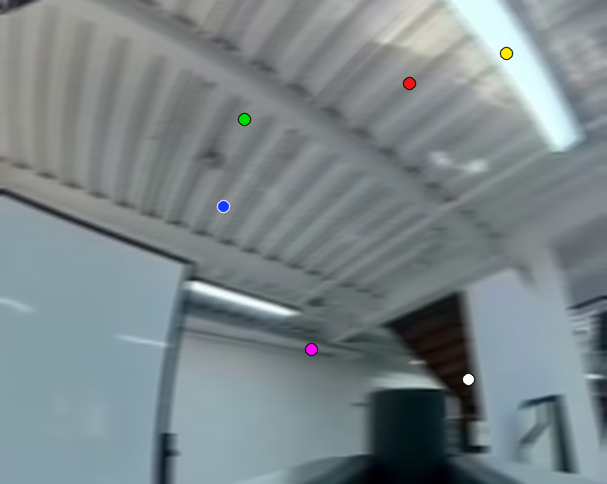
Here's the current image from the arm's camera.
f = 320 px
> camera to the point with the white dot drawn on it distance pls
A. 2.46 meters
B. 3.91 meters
B
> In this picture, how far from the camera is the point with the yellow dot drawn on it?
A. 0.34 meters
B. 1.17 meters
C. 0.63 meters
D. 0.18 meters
B
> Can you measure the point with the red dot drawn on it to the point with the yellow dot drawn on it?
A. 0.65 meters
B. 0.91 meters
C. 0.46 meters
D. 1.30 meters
A
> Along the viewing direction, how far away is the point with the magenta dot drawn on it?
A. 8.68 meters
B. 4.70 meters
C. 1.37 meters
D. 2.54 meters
B
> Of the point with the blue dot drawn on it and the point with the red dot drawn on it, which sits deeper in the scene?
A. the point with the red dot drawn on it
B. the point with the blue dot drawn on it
B
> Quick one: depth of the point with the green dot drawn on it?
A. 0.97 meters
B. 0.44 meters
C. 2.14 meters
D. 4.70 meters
C
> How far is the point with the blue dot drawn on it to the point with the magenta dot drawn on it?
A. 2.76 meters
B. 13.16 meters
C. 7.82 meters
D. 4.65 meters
A
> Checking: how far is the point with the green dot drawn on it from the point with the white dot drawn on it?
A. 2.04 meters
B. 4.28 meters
B
